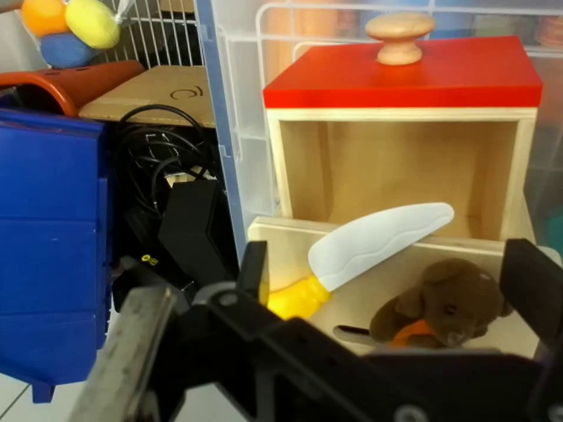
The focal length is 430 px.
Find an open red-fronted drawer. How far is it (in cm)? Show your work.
Location: (341, 73)
Opposite edges: (271, 138), (531, 138)
Size in the image = 531 - 271 = 260 px
Actual size ≈ 11.4 cm
Depth = focal length × actual size / size in the image = 430 × 11.4 / 260 = 18.9 cm
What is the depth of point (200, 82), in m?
0.62
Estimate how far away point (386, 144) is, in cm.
29.0
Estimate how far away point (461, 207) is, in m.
0.29
